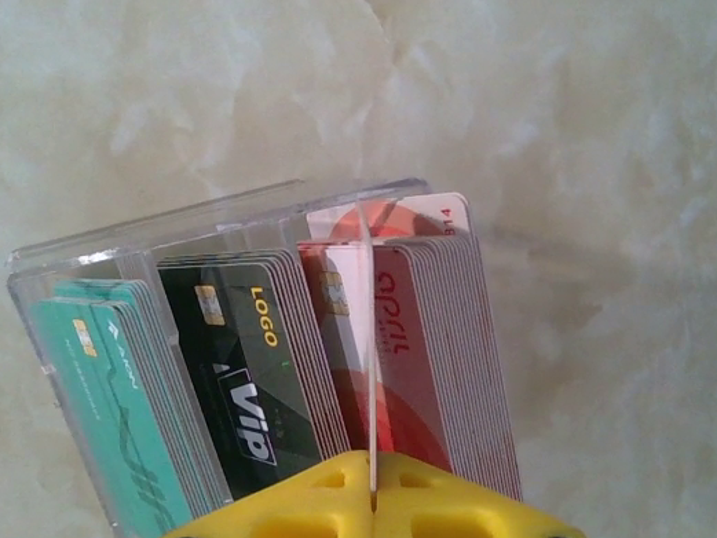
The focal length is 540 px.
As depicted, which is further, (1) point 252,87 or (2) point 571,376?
(2) point 571,376

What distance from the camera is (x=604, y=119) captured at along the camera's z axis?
0.652 feet

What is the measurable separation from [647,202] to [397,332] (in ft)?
0.470

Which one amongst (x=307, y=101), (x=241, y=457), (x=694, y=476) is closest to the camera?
(x=241, y=457)

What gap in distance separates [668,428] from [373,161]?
0.578 ft

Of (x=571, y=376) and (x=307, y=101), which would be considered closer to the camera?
(x=307, y=101)

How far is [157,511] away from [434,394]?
90 mm

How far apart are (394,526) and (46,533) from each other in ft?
0.571

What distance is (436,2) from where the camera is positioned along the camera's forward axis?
0.586 ft

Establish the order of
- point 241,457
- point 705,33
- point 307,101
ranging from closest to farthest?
point 241,457, point 307,101, point 705,33

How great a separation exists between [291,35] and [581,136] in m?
0.110

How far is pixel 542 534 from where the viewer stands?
0.063 meters

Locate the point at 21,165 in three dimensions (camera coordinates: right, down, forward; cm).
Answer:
(-10.1, -3.1, 16.3)

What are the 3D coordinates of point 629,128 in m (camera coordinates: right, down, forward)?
(0.102, -0.053, 0.202)

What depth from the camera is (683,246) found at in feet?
0.711

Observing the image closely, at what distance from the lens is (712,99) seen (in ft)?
0.677

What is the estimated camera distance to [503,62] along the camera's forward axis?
0.187 m

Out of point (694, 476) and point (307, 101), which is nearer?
point (307, 101)

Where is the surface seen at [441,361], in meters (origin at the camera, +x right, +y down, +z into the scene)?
(0.018, 0.020, 0.119)

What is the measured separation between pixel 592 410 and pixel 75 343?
195 mm

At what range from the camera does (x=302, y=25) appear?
172 millimetres

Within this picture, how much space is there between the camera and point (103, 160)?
0.167m

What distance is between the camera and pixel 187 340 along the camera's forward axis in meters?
0.152
